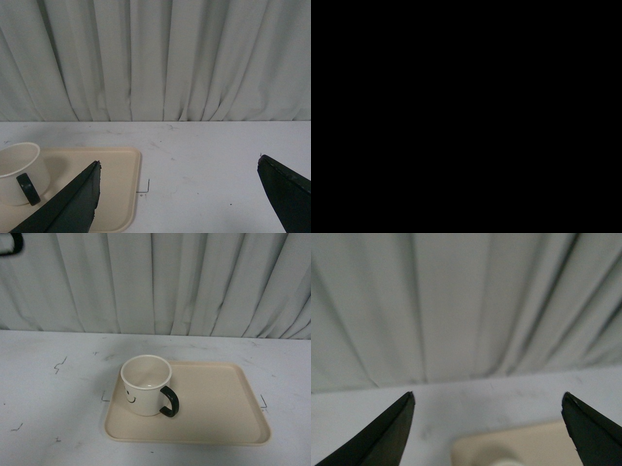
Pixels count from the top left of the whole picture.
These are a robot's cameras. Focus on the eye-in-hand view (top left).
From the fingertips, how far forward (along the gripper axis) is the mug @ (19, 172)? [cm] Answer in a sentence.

The remaining forward travel before the fingers are even with the mug @ (19, 172) is 15.6 cm.

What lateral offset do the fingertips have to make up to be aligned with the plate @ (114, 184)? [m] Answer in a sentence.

Measured left/right from the fingertips, the plate @ (114, 184) sits 0.097 m left.

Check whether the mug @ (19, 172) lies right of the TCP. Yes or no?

No

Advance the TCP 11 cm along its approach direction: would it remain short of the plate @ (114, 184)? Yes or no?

Yes

